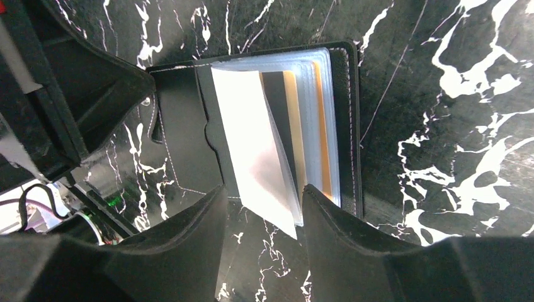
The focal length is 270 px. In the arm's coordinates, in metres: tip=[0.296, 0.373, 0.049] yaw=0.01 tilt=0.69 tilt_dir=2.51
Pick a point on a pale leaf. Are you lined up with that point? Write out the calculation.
Pale leaf: pixel (252, 138)
Where the gripper would land if it went straight down: (282, 172)
Error right in the image ≈ -0.022 m
Error up in the image ≈ 0.016 m
Image right, in the arm's axes = (cos(yaw), sin(yaw)) = (cos(0.01), sin(0.01)) = (1.000, 0.010)
Image up, in the arm's axes = (-sin(yaw), cos(yaw)) = (-0.010, 1.000)
Move = error right × image right + error up × image up = -0.022 × (1.000, 0.010) + 0.016 × (-0.010, 1.000) = (-0.022, 0.016) m
New position = tip + move = (0.296, 0.373) + (-0.022, 0.016) = (0.274, 0.389) m
Distance to move = √((-0.022)² + 0.016²) = 0.027 m
Lined up (within 0.02 m)? 0.027 ≥ 0.02, so no
